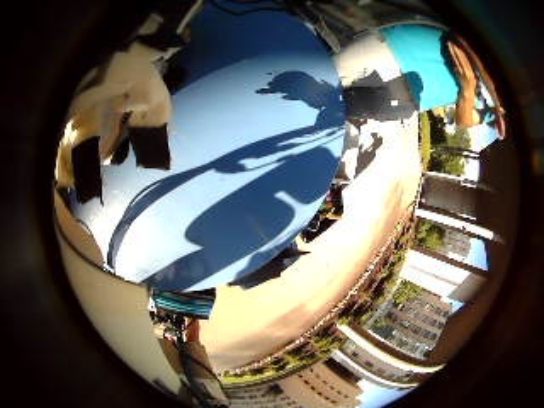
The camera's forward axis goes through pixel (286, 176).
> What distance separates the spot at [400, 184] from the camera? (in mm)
The depth is 3286 millimetres.
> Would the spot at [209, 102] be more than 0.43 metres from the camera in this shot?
No
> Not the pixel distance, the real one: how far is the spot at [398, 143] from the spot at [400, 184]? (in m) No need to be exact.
My estimate is 1.37 metres.
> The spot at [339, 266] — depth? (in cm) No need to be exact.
216 centimetres or so.
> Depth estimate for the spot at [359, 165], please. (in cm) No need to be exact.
It's about 176 centimetres away.
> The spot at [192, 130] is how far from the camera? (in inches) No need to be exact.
Roughly 8 inches.
